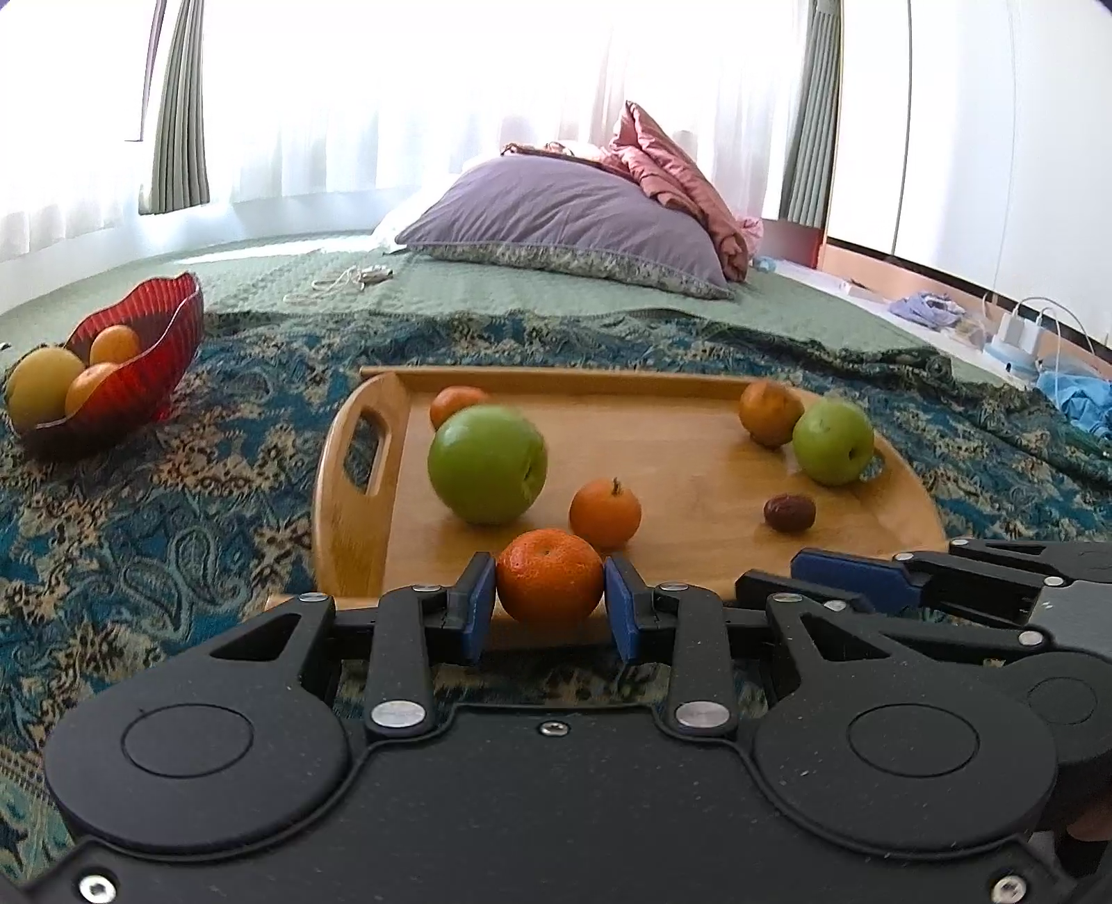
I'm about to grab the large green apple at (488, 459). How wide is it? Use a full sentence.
Edge to edge, the large green apple at (488, 459) spans 2.2 inches.
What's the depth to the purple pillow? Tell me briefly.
The purple pillow sits 37.3 inches from the camera.
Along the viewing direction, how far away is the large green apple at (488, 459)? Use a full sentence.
The photo places the large green apple at (488, 459) at a depth of 9.1 inches.
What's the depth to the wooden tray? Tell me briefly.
The wooden tray is at a depth of 14.1 inches.
